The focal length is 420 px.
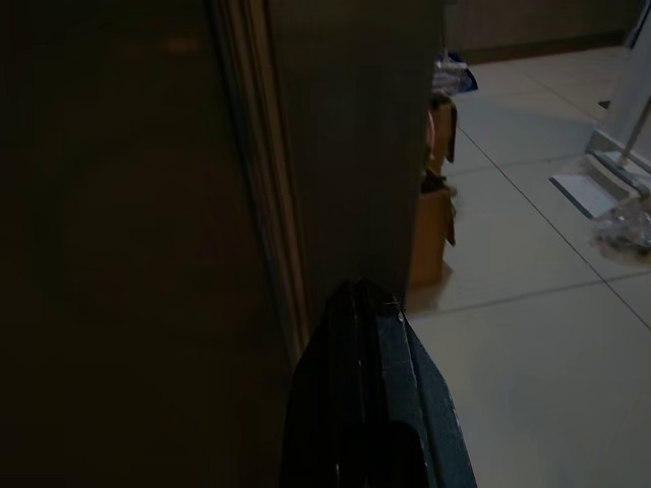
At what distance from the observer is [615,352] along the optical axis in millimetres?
848

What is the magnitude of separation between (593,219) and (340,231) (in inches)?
49.96

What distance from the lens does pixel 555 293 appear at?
0.949 metres

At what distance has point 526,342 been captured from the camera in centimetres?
86.6

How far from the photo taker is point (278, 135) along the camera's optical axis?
3.33 inches

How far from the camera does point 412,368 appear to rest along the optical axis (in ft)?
0.244

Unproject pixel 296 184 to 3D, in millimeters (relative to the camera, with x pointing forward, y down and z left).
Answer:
(92, -13, 7)

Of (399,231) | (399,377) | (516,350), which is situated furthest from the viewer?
(516,350)

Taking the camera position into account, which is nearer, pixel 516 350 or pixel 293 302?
pixel 293 302

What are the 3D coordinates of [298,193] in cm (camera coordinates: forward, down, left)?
(9.3, -1.1, 0.7)

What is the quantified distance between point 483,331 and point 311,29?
0.907 meters

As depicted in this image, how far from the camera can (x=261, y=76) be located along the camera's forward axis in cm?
7.8

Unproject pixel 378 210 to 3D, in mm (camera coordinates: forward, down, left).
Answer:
(100, -8, -12)

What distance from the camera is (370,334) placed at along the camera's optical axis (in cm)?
8.1

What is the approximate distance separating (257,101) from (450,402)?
66mm

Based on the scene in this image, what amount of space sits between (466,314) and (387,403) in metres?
0.903

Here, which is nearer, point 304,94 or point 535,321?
point 304,94

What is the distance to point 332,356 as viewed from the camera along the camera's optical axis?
7.9 cm

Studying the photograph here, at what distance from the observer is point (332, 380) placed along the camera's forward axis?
0.247ft

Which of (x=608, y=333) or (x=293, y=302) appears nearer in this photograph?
(x=293, y=302)

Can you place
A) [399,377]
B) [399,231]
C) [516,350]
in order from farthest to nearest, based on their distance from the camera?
[516,350] → [399,231] → [399,377]

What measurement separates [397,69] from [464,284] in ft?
3.134

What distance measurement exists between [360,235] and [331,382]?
0.040 meters
